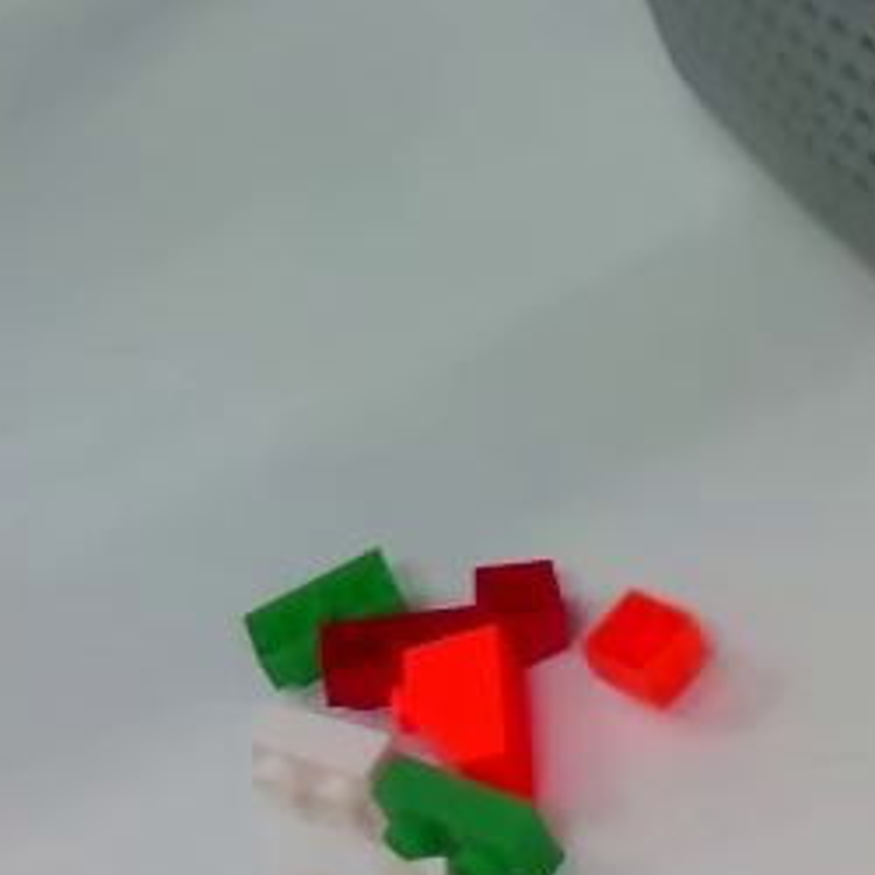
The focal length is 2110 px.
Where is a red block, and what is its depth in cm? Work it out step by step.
Location: (645, 649)
Edges: (611, 613), (685, 687)
Size in pixels = sqrt((685 - 611)^2 + (687 - 613)^2) = 105 px
Physical size: about 1.8 cm
Distance from the camera = focal length * physical size / size in pixels = 2110 * 1.8 / 105 = 36.2 cm
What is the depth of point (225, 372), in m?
0.52
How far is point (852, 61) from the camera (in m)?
0.38
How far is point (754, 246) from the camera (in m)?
0.47
